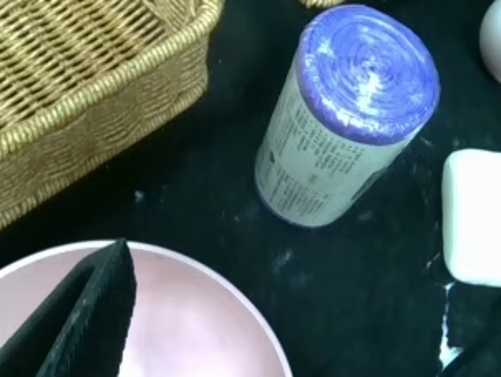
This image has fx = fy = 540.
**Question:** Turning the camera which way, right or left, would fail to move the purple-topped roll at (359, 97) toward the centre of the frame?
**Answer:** left

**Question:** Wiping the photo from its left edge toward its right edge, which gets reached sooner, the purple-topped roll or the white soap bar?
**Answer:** the purple-topped roll

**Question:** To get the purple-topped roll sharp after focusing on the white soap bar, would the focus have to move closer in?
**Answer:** yes

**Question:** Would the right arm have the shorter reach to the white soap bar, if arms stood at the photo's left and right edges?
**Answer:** yes

